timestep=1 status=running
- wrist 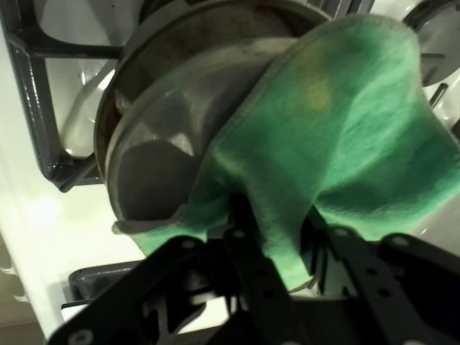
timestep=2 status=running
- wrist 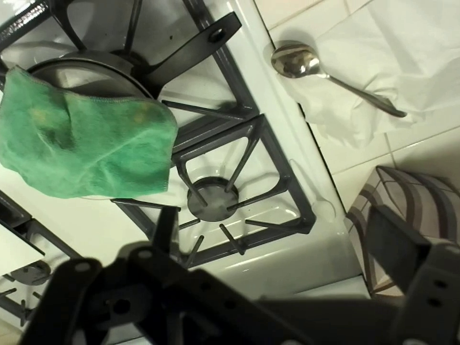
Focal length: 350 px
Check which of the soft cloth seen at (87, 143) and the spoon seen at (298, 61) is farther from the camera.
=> The spoon is farther.
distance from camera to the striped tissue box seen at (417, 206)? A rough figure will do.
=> 445 mm.
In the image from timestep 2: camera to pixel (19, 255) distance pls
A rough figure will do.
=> Its depth is about 562 mm.
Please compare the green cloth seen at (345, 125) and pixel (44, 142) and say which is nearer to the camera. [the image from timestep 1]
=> The green cloth seen at (345, 125) is closer to the camera.
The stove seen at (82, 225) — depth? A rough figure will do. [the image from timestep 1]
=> That's 350 mm.
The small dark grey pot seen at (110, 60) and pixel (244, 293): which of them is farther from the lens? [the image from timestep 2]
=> Pixel (244, 293) is deeper.
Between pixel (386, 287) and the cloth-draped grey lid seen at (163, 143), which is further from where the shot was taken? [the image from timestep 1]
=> The cloth-draped grey lid seen at (163, 143) is deeper.
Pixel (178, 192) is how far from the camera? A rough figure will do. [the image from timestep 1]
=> 155 mm.
